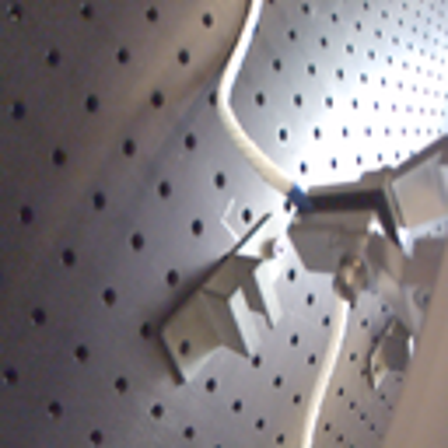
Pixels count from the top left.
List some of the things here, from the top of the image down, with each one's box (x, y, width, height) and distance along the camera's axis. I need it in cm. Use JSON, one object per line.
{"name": "grey metal bracket", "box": [161, 217, 126, 165], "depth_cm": 19.2}
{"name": "grey metal bracket", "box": [368, 318, 45, 70], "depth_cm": 31.8}

